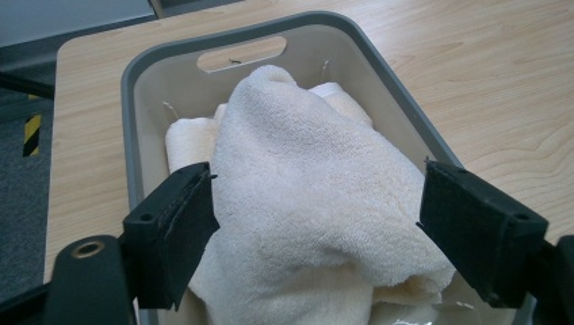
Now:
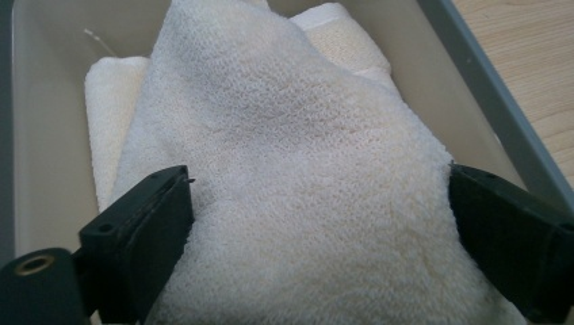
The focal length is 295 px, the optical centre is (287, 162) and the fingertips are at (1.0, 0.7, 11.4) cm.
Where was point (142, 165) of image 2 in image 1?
[226, 174]
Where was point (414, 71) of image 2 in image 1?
[387, 124]
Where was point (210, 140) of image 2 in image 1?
[271, 158]
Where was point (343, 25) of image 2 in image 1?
[340, 95]
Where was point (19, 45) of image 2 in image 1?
[138, 111]
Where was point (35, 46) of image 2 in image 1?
[143, 112]
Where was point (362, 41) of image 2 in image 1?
[353, 105]
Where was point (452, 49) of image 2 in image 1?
[406, 110]
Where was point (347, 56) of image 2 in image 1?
[344, 115]
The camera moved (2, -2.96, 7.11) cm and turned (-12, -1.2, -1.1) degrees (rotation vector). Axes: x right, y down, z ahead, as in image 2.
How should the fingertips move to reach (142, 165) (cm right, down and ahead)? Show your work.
Match in image 1: (226, 174)
Lens distortion: small
Without the rotation = (226, 174) rotated by (12, 1.2, 1.1) degrees = (232, 111)
Disparity in x = 232 - 142 = 90 px
Pixels from centre = 232 - 287 = -55 px
Depth = (focal length * move right - pixels from centre * move ahead) / disparity = (295 * 2 - (-55) * 7.11) / 90 = (590 - (-391.05)) / 90 = 981.05 / 90 = 10.9 cm
Right of the camera = (x - centre x) * depth / focal length = (142 - 287) * 10.9 / 295 = -5.4 cm
Down from the camera = (y - centre y) * depth / focal length = (165 - 162) * 10.9 / 295 = 0.1 cm
From the fingertips = (right, down, depth) - fingertips = (-5.4, 0.1, 10.9) - (1.0, 0.7, 11.4) = (-6.4, -0.6, -0.5) cm
Would closing now pinch that exact spot? no
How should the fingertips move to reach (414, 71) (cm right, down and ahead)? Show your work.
Match in image 1: (387, 124)
Lens distortion: small, but the point shifts too little to triangulate reliably
Depth ≈ 15.1 cm
Right of the camera = (x - centre x) * depth / focal length = (414 - 287) * 15.1 / 295 = 6.5 cm
Down from the camera = (y - centre y) * depth / focal length = (71 - 162) * 15.1 / 295 = -4.7 cm
From the fingertips = (right, down, depth) - fingertips = (6.5, -4.7, 15.1) - (1.0, 0.7, 11.4) = (5.5, -5.4, 3.7) cm
Would closing now pinch that exact spot? no
